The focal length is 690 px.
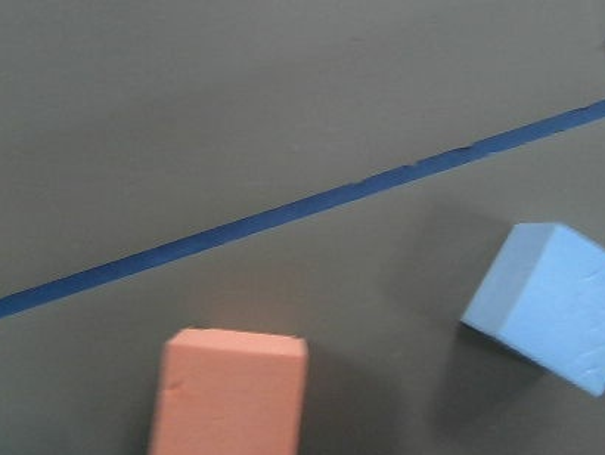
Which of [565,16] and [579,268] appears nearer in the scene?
[579,268]

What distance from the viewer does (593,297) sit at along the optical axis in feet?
1.00

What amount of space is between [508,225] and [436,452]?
0.12m

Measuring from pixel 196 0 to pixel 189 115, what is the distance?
2.34 inches

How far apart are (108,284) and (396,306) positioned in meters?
0.14

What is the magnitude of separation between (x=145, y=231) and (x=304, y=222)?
0.260 feet

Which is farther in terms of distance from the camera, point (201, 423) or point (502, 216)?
point (502, 216)

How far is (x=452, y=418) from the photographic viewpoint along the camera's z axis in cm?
35.6

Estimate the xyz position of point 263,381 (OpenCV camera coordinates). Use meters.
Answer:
(-0.016, 0.066, 0.300)

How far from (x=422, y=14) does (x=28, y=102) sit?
0.20 metres

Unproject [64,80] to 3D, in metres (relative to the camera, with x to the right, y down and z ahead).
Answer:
(-0.118, -0.073, 0.345)

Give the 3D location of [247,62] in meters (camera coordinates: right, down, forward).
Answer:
(-0.028, -0.084, 0.349)

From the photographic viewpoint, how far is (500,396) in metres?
0.36

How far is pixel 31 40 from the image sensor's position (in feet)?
1.13

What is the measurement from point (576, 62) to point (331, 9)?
0.14m

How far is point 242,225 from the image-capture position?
0.35m

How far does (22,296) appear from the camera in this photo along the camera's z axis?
0.34 meters

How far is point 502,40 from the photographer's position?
356 millimetres

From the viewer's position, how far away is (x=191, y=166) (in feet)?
1.14

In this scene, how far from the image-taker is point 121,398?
348mm

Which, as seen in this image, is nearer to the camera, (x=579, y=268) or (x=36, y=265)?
(x=579, y=268)
